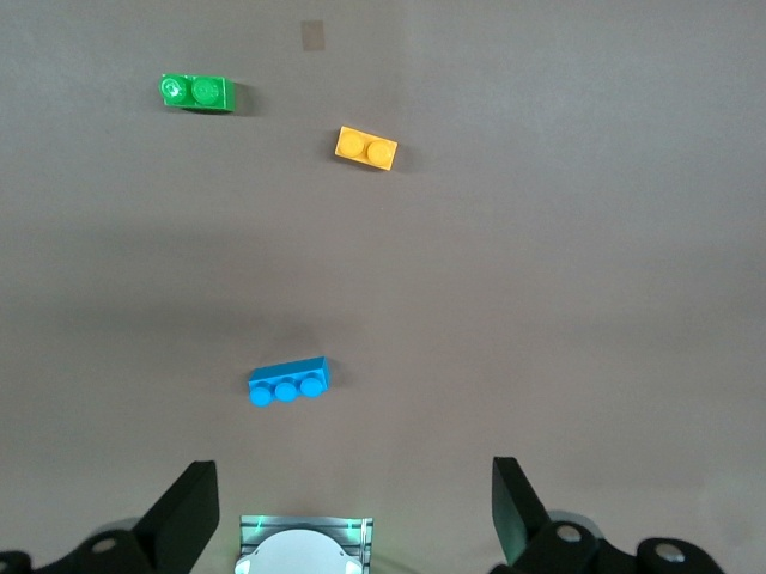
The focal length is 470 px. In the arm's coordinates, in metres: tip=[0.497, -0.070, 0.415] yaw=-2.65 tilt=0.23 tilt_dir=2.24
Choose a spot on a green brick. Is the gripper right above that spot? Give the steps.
Green brick: pixel (189, 92)
Spot straight below the gripper: (363, 237)
Gap right in the image: about -0.169 m
Gap up in the image: about 0.164 m
Image right, in the arm's axes = (cos(yaw), sin(yaw)) = (cos(-2.65), sin(-2.65)) = (-0.882, -0.472)
Image up, in the arm's axes = (-sin(yaw), cos(yaw)) = (0.472, -0.882)
Move = gap right * image right + gap up * image up = -0.169 * (-0.882, -0.472) + 0.164 * (0.472, -0.882) = (0.226, -0.065) m
New position = tip + move = (0.497, -0.070) + (0.226, -0.065) = (0.723, -0.135) m
Length of the move = sqrt(0.226^2 + (-0.065)^2) = 0.235 m
Lined up (within 0.02 m)? 0.235 >= 0.02, so no
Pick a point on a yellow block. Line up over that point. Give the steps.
Yellow block: pixel (365, 148)
Spot straight below the gripper: (363, 237)
Gap right in the image: about 0.006 m
Gap up in the image: about 0.105 m
Image right, in the arm's axes = (cos(yaw), sin(yaw)) = (cos(-2.65), sin(-2.65)) = (-0.882, -0.472)
Image up, in the arm's axes = (-sin(yaw), cos(yaw)) = (0.472, -0.882)
Move = gap right * image right + gap up * image up = 0.006 * (-0.882, -0.472) + 0.105 * (0.472, -0.882) = (0.044, -0.095) m
New position = tip + move = (0.497, -0.070) + (0.044, -0.095) = (0.541, -0.165) m
Length of the move = sqrt(0.044^2 + (-0.095)^2) = 0.105 m
Lined up before moving (within 0.02 m)? 0.105 >= 0.02, so no
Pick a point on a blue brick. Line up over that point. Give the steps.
Blue brick: pixel (285, 382)
Spot straight below the gripper: (363, 237)
Gap right in the image: about -0.104 m
Gap up in the image: about -0.172 m
Image right, in the arm's axes = (cos(yaw), sin(yaw)) = (cos(-2.65), sin(-2.65)) = (-0.882, -0.472)
Image up, in the arm's axes = (-sin(yaw), cos(yaw)) = (0.472, -0.882)
Move = gap right * image right + gap up * image up = -0.104 * (-0.882, -0.472) + (-0.172) * (0.472, -0.882) = (0.011, 0.201) m
New position = tip + move = (0.497, -0.070) + (0.011, 0.201) = (0.508, 0.131) m
Length of the move = sqrt(0.011^2 + 0.201^2) = 0.201 m
Lined up before moving (within 0.02 m)? 0.201 >= 0.02, so no
